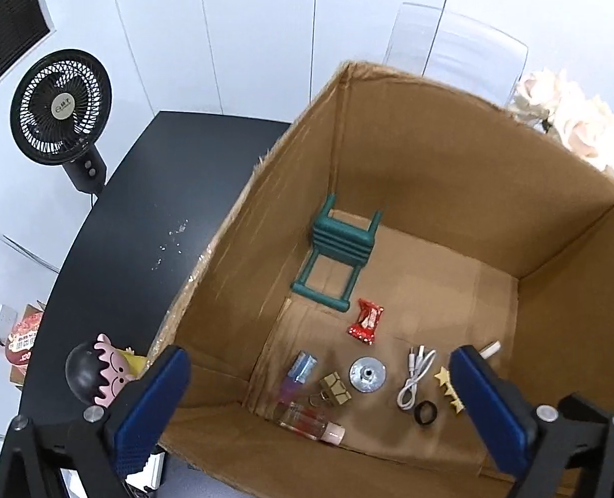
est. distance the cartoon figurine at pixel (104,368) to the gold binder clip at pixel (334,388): 21.9 centimeters.
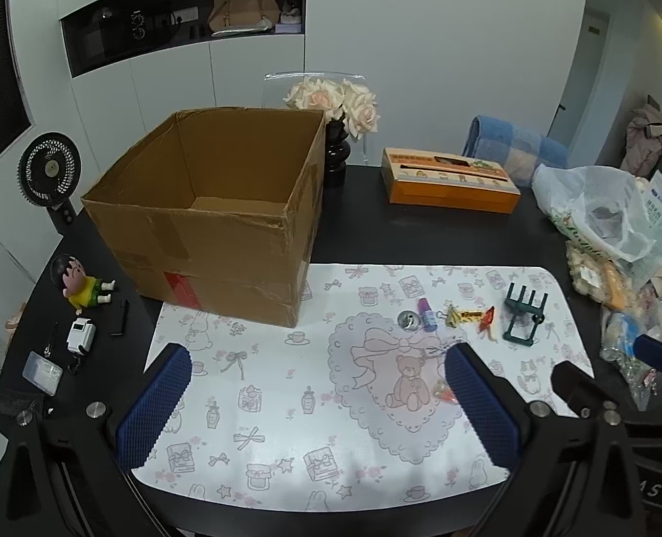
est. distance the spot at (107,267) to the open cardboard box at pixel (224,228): 25.3 centimeters.
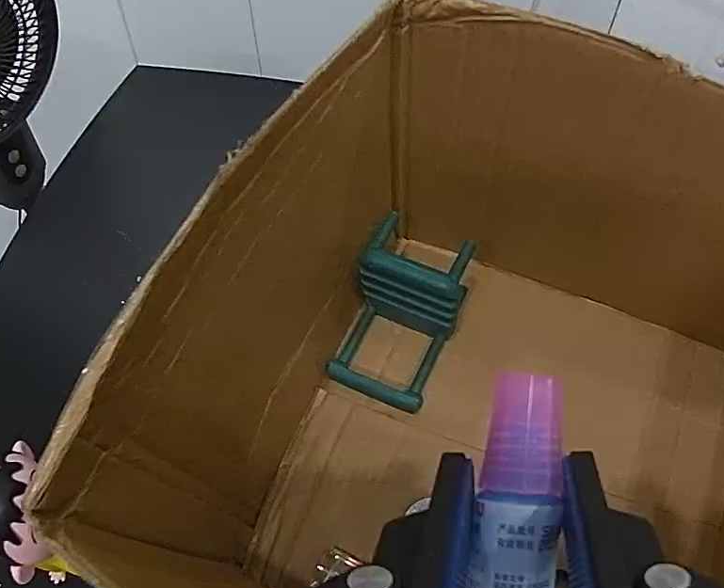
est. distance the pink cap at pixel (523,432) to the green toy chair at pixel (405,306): 24.8 centimeters.
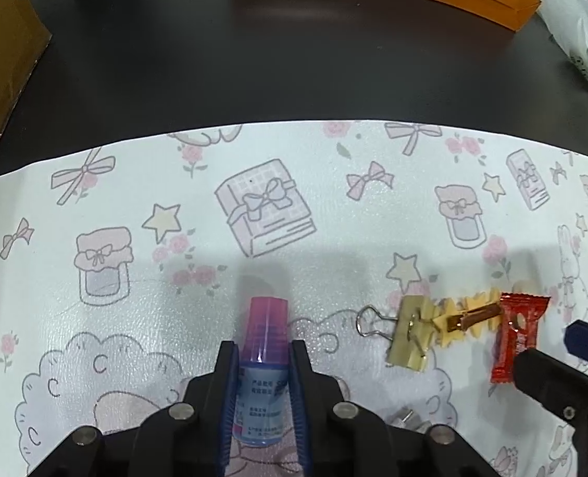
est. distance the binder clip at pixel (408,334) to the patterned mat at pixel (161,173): 13.9 centimeters.
